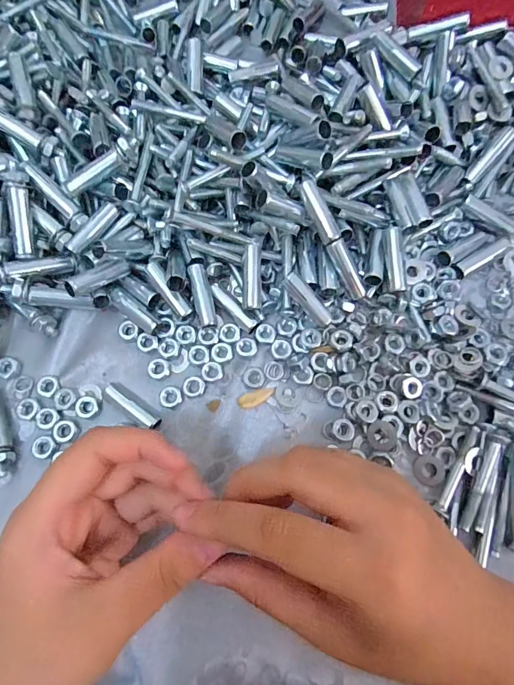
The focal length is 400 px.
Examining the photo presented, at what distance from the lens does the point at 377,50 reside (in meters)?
0.279

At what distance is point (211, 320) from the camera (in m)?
0.247

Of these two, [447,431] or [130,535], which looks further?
[447,431]

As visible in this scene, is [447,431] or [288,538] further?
[447,431]

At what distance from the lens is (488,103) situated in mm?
276

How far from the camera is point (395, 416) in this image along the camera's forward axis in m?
0.234

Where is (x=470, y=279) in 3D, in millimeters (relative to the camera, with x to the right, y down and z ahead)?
(145, -43, 273)

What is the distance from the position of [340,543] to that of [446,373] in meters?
0.148

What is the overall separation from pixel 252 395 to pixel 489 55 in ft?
0.923

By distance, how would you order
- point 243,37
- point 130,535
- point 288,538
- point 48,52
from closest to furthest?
point 288,538, point 130,535, point 48,52, point 243,37

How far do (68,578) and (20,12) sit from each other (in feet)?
1.273

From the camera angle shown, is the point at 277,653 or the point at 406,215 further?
the point at 406,215

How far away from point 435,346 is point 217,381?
0.138m

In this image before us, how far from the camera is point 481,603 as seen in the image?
164mm

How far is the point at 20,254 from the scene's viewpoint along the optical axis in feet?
0.802

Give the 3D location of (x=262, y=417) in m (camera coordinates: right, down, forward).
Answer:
(0.003, 0.046, 0.243)

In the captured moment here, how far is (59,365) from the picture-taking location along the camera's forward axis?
25.3 cm

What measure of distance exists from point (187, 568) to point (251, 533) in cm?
3.5

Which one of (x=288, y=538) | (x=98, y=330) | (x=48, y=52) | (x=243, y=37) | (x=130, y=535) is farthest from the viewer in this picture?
(x=243, y=37)

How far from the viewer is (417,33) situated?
0.284m

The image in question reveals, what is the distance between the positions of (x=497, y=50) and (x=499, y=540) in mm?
312

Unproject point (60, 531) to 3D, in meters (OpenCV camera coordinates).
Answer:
(-0.077, 0.074, 0.157)

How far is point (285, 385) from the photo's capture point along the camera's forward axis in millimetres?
248
